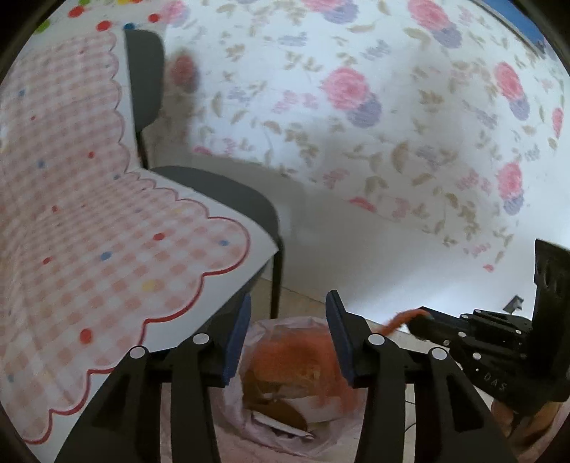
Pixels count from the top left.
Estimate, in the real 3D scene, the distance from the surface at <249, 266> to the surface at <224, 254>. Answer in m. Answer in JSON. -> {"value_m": 0.031}
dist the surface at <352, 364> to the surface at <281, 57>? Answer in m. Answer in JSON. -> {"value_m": 0.591}
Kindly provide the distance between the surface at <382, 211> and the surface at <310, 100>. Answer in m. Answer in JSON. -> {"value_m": 0.334}
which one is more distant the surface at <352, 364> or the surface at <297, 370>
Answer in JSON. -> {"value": "surface at <297, 370>"}
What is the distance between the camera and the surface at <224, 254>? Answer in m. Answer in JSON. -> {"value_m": 0.236}
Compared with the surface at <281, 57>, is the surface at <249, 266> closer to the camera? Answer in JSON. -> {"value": true}
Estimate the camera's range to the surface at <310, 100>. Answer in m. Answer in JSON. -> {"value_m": 0.439}
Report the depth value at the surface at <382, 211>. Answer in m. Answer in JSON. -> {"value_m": 0.531}
